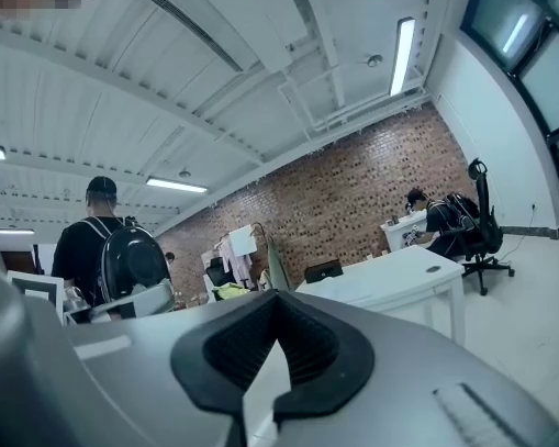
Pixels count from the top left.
Tell me the distance from the camera to pixel 413,185. In feet, please. Format: JSON
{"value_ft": 7.0}
the depth at the table near 393,274? In feet, please. Format: JSON
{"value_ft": 2.3}
Measure pixel 127,208 to pixel 208,212, straight line. In feet, please. Format: JSON
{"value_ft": 6.9}
